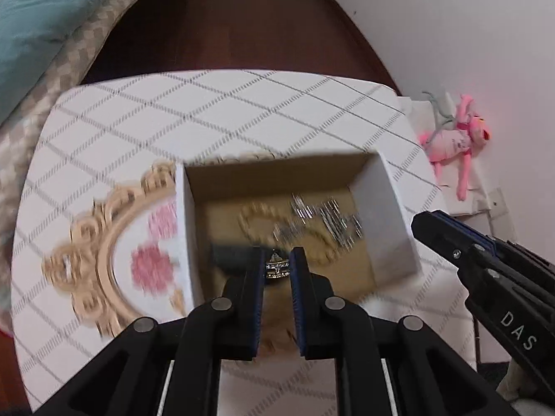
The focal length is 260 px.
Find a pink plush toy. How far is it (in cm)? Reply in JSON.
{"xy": [442, 145], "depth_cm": 63.3}
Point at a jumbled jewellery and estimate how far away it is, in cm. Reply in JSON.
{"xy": [343, 231], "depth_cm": 25.2}
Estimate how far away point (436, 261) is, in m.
0.258
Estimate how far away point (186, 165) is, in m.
0.182
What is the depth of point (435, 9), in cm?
65.0
